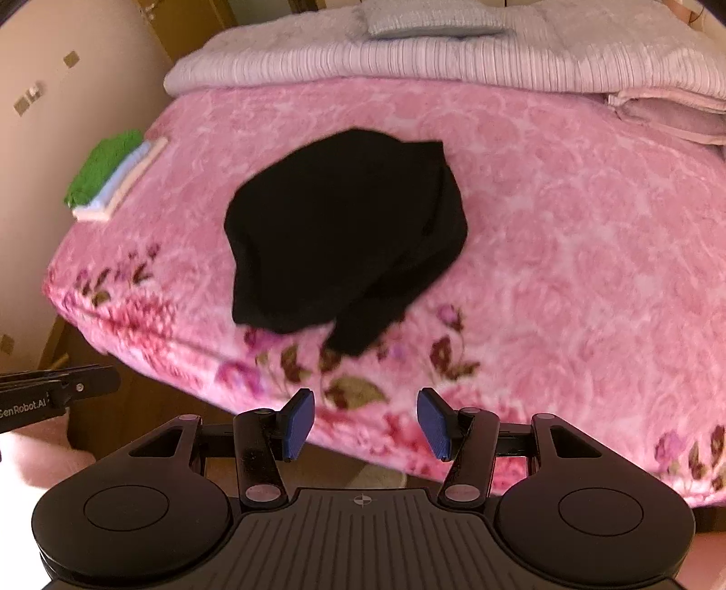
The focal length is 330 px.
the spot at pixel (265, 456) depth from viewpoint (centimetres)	7.2
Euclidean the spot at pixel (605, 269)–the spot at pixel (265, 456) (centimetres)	55.9
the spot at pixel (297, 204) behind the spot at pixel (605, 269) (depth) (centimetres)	15.2
